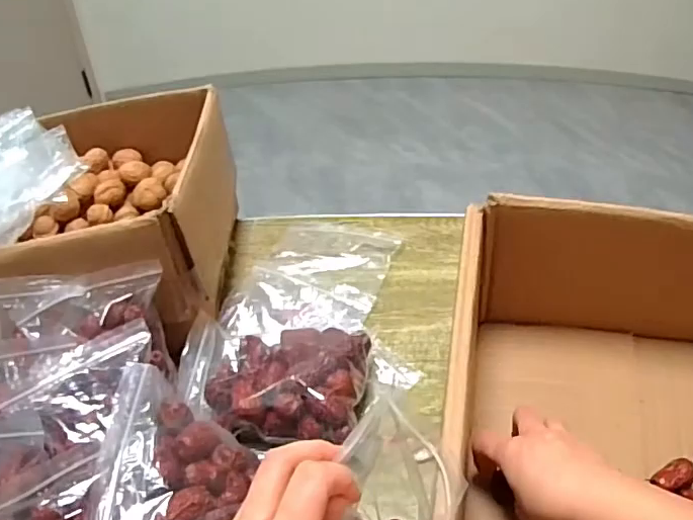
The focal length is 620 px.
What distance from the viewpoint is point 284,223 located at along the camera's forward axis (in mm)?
785

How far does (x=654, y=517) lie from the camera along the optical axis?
0.304 meters

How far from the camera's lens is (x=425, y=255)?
2.351 ft

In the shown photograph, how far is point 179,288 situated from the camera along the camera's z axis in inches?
22.27

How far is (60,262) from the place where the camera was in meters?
0.506

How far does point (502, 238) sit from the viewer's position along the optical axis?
523 mm

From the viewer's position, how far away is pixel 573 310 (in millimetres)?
556

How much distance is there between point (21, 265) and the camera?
1.656 ft

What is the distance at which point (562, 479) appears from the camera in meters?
0.364
